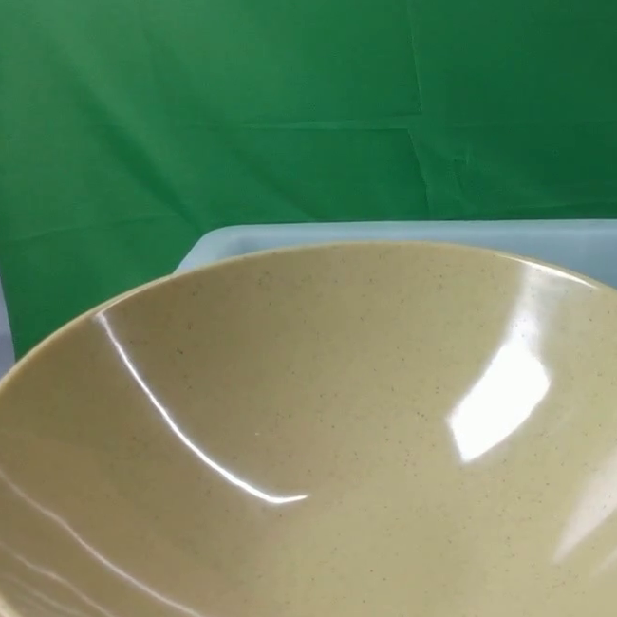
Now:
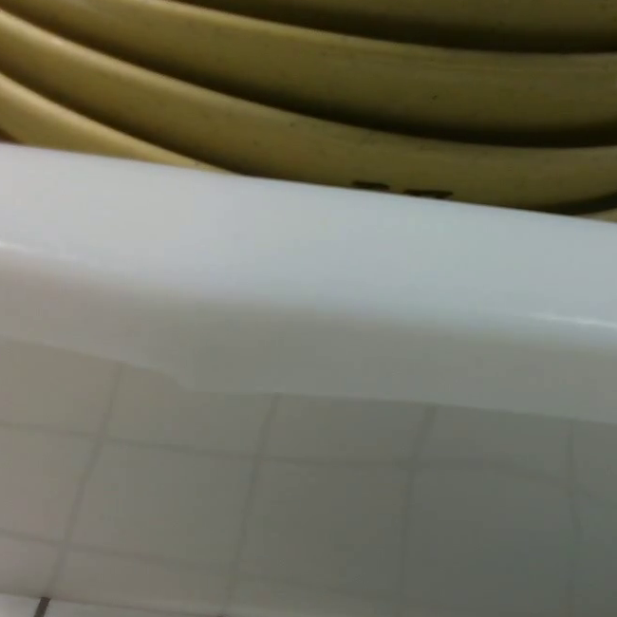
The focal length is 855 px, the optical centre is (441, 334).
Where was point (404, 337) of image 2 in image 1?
out of view
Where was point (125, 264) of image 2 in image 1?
out of view
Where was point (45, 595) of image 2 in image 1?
out of view
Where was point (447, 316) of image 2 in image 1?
out of view
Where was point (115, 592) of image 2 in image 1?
out of view
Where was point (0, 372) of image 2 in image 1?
out of view
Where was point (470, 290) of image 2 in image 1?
out of view
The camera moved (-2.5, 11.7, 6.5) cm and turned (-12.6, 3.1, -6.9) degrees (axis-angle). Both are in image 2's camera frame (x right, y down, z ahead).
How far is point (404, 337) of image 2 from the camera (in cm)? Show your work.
Match in image 1: out of view, so can't triangulate
Depth ≈ 10.6 cm
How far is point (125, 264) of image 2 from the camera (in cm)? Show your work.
Match in image 1: out of view, so can't triangulate
Depth ≈ 10.5 cm
